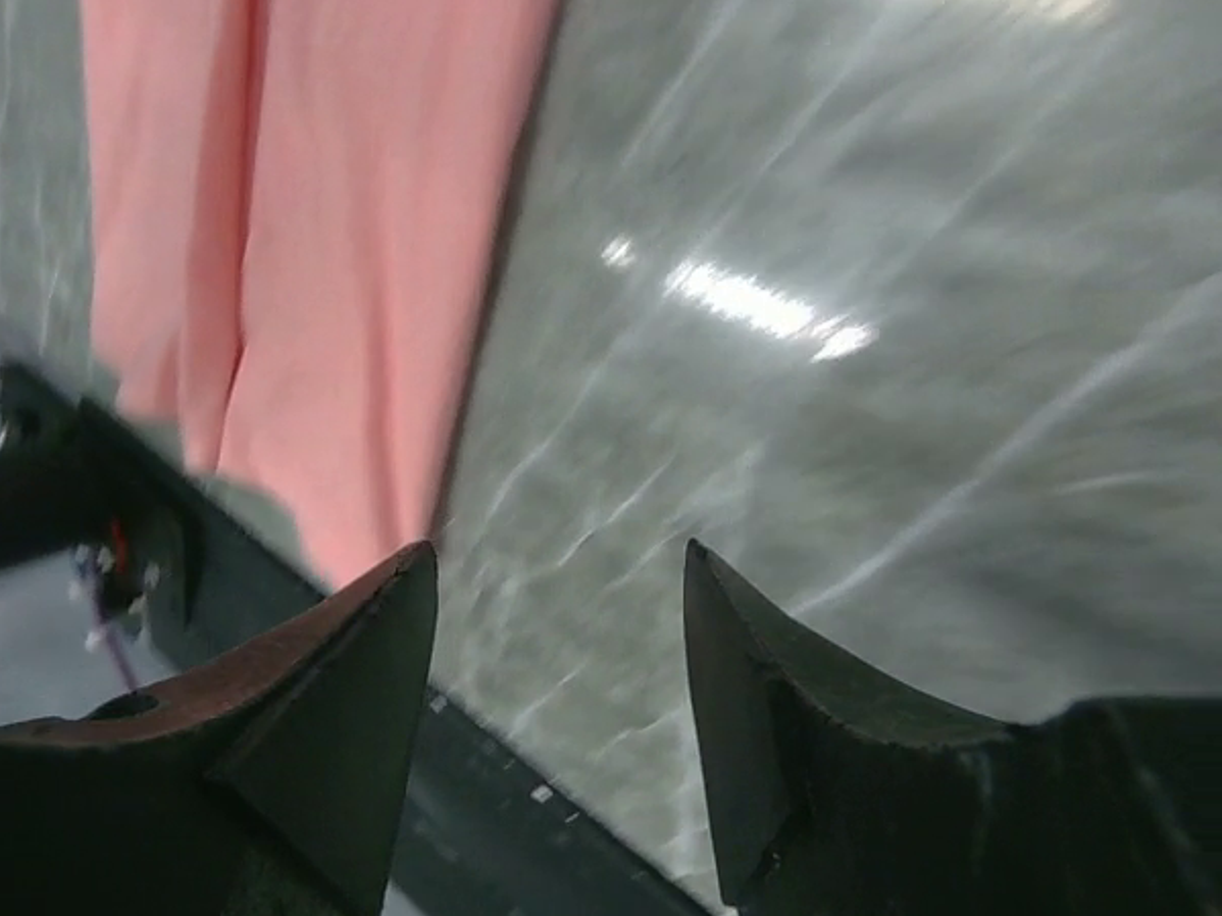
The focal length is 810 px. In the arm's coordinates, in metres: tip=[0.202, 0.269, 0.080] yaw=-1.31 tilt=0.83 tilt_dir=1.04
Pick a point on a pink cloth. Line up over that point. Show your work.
Pink cloth: pixel (304, 137)
Going straight down, the gripper lands at: (728, 474)
Gap right in the image ≈ -0.155 m
Gap up in the image ≈ 0.084 m
Image right, in the arm's axes = (cos(yaw), sin(yaw)) = (cos(-1.31), sin(-1.31)) = (0.258, -0.966)
Image up, in the arm's axes = (-sin(yaw), cos(yaw)) = (0.966, 0.258)
Move = gap right × image right + gap up × image up = -0.155 × (0.258, -0.966) + 0.084 × (0.966, 0.258) = (0.041, 0.171) m
Goal = tip + move = (0.202, 0.269) + (0.041, 0.171) = (0.243, 0.440) m
Distance to move = √(0.041² + 0.171²) = 0.176 m
Already lined up (within 0.02 m)? 0.176 ≥ 0.02, so no
